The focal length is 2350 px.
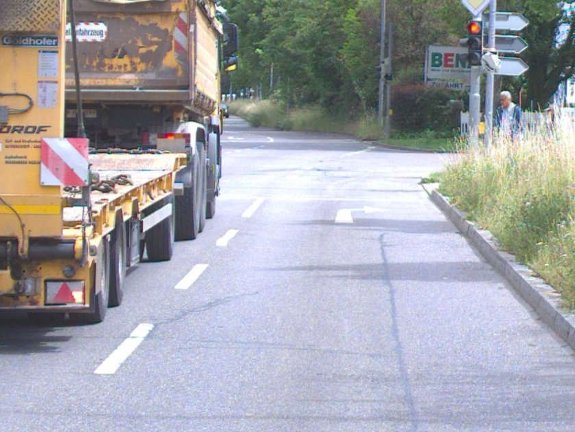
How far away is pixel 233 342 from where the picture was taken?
1527 centimetres

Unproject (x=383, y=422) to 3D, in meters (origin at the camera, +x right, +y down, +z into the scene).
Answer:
(0.47, 0.99, 11.47)

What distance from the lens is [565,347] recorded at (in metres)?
14.7

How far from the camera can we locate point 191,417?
11782mm

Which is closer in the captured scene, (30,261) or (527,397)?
(527,397)

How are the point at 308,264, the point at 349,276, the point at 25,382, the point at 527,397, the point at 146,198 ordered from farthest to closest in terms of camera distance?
the point at 308,264, the point at 349,276, the point at 146,198, the point at 25,382, the point at 527,397

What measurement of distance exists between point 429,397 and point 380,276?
325 inches

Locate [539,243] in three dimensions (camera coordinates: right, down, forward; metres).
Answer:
(2.30, 0.24, 21.35)

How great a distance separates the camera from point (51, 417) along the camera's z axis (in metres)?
11.6

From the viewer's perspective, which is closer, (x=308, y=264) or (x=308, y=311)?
(x=308, y=311)

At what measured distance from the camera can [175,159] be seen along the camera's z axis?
852 inches

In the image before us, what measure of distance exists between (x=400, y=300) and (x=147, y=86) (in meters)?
7.30

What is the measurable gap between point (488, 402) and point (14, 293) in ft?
10.7

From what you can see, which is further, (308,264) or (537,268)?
(308,264)

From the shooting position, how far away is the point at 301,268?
21.7 m

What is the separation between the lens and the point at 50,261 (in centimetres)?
1408

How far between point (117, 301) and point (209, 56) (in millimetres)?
9365

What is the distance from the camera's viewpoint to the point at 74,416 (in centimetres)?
1169

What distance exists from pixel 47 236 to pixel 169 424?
2962 mm

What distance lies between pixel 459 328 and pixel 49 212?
348 cm

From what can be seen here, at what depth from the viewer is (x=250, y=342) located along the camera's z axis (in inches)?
602

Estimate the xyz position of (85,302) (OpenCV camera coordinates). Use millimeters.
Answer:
(-1214, 513, 14243)

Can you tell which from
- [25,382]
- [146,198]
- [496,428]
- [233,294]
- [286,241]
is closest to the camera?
[496,428]
